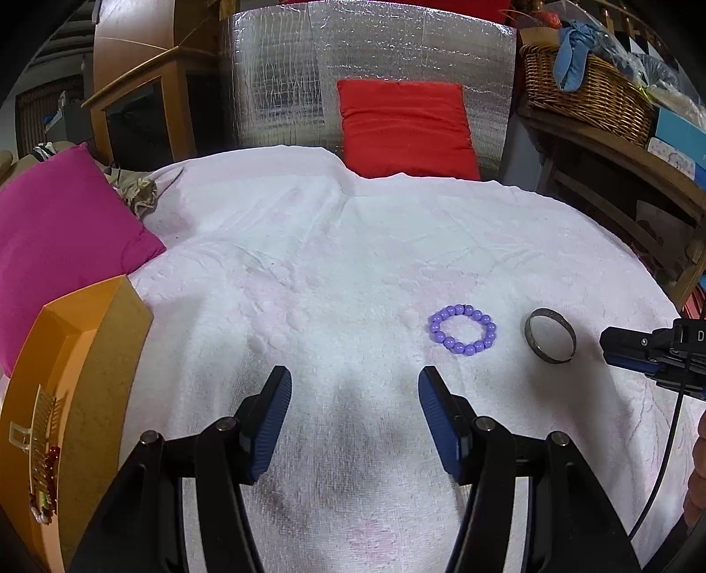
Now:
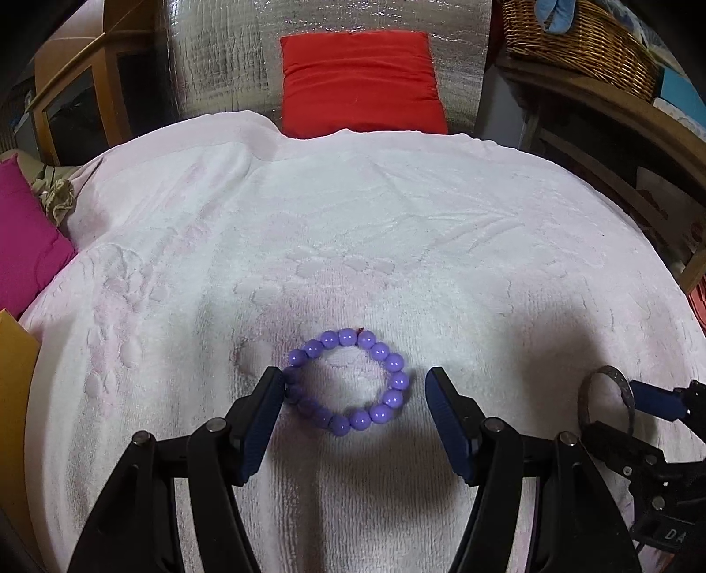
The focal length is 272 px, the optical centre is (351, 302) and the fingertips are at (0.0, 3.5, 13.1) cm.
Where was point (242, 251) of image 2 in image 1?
[375, 259]
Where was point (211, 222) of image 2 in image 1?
[333, 237]
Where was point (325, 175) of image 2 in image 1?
[408, 213]
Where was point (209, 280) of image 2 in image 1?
[359, 275]
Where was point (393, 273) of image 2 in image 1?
[478, 277]
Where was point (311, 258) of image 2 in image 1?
[427, 267]
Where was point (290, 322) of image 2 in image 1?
[430, 299]
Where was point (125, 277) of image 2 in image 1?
[264, 268]
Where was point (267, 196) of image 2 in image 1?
[371, 224]
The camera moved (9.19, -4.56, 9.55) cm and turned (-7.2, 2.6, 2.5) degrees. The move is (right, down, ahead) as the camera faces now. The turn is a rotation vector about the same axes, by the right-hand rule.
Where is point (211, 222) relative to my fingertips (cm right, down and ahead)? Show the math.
In image 1: (333, 237)
Lens distortion: too large to triangulate
Depth: about 22.3 cm
Right of the camera: about -13.2 cm
Down from the camera: about -7.6 cm
From the fingertips = (right, down, depth) - fingertips = (-13.2, -7.6, 22.3) - (0.0, 3.5, 13.1) = (-13.2, -11.1, 9.2) cm
Would the fingertips close on that exact spot? no
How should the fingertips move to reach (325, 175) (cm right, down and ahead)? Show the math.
In image 1: (408, 213)
Lens distortion: too large to triangulate
Depth: about 28.1 cm
Right of the camera: about -3.0 cm
Down from the camera: about -14.3 cm
From the fingertips = (right, down, depth) - fingertips = (-3.0, -14.3, 28.1) - (0.0, 3.5, 13.1) = (-3.0, -17.8, 15.0) cm
Would the fingertips close on that exact spot? no
